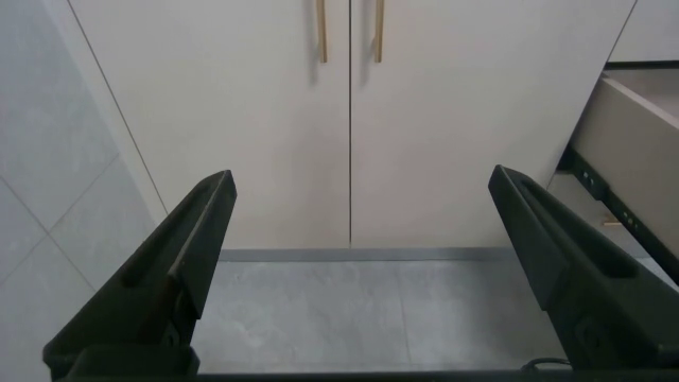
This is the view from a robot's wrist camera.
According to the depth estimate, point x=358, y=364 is 0.741 m from the camera.
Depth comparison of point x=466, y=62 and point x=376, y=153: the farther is point x=376, y=153.
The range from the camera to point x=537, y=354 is 0.744 m.
